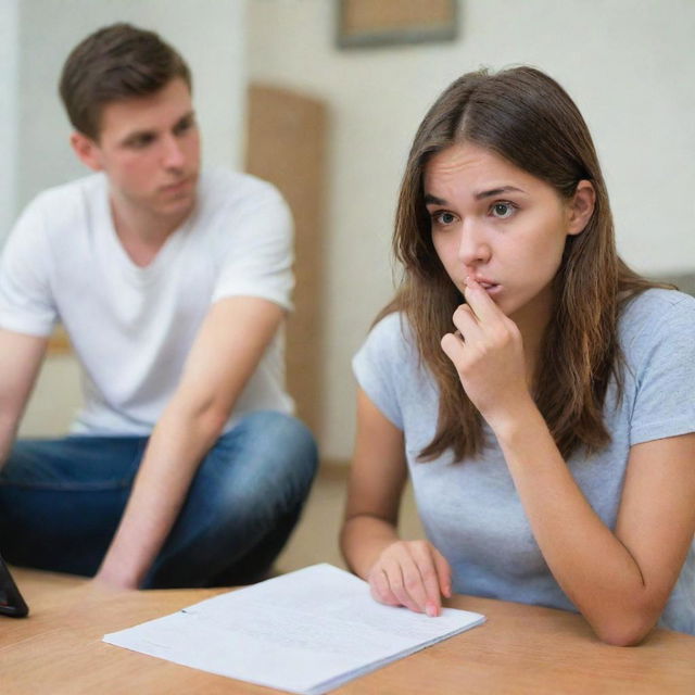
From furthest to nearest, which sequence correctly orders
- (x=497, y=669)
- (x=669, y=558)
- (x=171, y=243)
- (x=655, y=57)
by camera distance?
(x=655, y=57)
(x=171, y=243)
(x=669, y=558)
(x=497, y=669)

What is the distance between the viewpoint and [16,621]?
906mm

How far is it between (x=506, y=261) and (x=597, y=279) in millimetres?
117

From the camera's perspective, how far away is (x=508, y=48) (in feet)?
7.02

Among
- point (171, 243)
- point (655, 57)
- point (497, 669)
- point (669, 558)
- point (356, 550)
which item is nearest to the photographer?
point (497, 669)

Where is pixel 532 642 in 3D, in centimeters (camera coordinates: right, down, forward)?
(16, 25, 85)

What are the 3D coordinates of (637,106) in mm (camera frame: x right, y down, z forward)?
(578, -479, 1981)

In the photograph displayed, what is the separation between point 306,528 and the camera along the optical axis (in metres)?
2.23

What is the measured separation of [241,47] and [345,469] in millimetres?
1105

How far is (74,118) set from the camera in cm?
166

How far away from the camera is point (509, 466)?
0.93 m

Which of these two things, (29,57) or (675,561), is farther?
(29,57)

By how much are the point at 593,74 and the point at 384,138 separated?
0.50 meters

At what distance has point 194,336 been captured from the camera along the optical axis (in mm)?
1666

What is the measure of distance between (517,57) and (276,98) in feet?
2.15

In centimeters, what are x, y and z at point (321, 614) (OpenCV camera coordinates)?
(-2, 24, 90)

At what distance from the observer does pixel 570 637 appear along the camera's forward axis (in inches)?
34.7

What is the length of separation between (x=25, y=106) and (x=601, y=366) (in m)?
1.86

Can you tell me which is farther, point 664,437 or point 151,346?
point 151,346

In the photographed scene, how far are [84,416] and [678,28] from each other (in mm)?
1354

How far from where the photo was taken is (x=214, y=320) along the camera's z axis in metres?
1.46

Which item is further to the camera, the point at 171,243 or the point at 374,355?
the point at 171,243

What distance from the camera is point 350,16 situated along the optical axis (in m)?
2.32
